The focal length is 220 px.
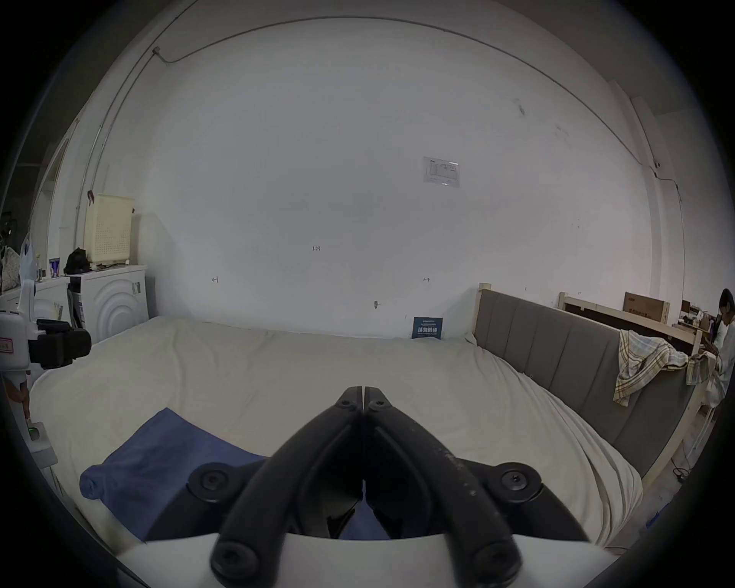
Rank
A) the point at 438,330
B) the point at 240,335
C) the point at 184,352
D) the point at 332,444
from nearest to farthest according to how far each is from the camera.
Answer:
the point at 332,444
the point at 184,352
the point at 240,335
the point at 438,330

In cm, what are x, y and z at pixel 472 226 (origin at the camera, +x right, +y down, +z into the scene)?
(61.4, -39.7, 114.1)

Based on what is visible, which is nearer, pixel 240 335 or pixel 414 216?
pixel 240 335

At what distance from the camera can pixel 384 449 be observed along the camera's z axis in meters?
0.069

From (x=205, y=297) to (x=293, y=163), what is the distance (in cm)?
96.8

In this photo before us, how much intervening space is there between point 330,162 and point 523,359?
1.326 m

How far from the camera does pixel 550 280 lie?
1.219 metres

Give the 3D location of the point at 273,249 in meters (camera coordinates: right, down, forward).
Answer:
(-0.514, -0.249, 1.103)

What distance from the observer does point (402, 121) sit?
1016 mm

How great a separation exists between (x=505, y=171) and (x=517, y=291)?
80.3cm

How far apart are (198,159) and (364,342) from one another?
1598mm

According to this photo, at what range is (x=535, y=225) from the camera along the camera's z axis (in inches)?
45.42

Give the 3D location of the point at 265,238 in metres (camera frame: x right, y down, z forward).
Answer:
(-0.563, -0.309, 1.091)

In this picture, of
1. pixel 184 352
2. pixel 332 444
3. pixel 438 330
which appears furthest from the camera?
pixel 438 330

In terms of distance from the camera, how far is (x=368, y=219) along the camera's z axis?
43.64 inches

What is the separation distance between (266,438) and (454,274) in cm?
116.3

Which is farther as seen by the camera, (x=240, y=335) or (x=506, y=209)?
(x=506, y=209)

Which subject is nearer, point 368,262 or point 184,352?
point 184,352

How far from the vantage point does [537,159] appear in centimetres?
107.4

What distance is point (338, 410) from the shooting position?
3.29 inches

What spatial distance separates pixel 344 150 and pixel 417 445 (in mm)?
1304

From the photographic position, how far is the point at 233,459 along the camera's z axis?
30.3 cm

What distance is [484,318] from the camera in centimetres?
104.2
